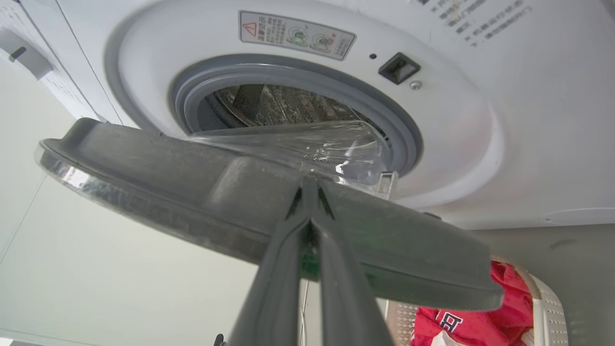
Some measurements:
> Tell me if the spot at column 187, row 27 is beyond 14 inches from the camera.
Nope
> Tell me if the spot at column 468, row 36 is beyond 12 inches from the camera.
Nope
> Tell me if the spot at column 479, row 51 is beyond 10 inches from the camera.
Nope
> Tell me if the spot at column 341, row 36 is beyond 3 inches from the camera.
Yep
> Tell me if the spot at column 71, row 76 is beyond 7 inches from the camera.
Yep
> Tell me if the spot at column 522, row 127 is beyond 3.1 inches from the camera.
Yep
